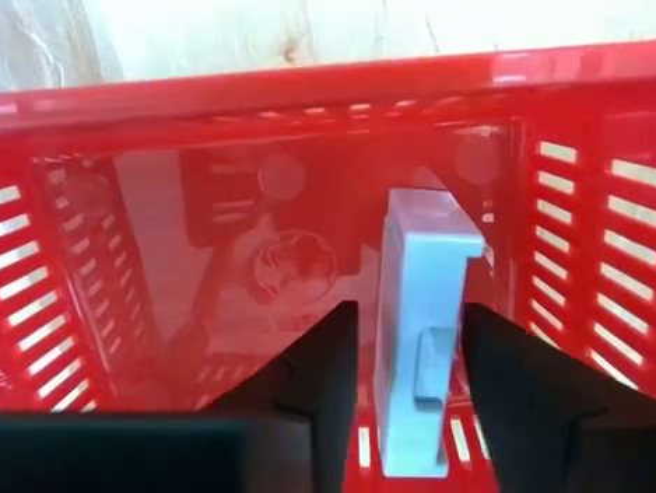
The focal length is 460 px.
<question>Looking at the gripper, is the red basket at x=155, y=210 off to its left or its right? Answer in JSON.</question>
<answer>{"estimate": "left"}</answer>
<question>How much approach distance remains between the fingertips and the red basket in cm? Answer in JSON.</question>
<answer>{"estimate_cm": 1.9}</answer>
